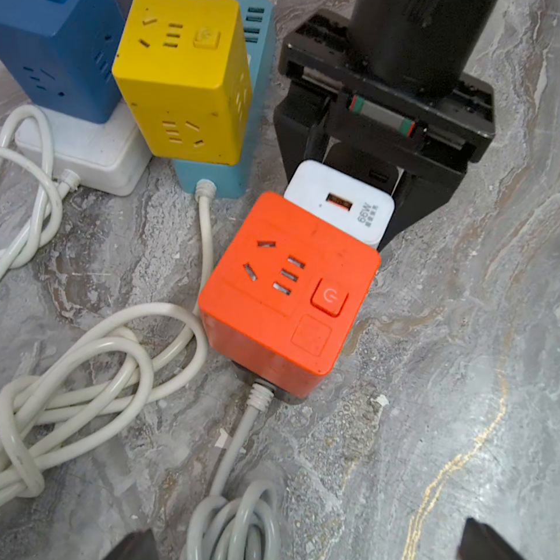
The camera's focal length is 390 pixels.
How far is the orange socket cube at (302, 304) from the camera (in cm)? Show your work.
Physical size ≈ 6.2 cm
Endpoints: (221, 258), (349, 331)
Size in the image = √((349 − 221)² + (331 − 258)²) = 147 px
Depth = focal length × physical size ÷ size in the image = 390 × 6.2 ÷ 147 = 16.4 cm
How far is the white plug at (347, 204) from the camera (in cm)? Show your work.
Physical size ≈ 5.1 cm
Endpoints: (293, 177), (388, 224)
Size in the image = √((388 − 293)² + (224 − 177)²) = 106 px
Depth = focal length × physical size ÷ size in the image = 390 × 5.1 ÷ 106 = 18.8 cm
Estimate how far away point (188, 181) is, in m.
0.273
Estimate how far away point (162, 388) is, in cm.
22.6
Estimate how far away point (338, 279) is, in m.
0.170
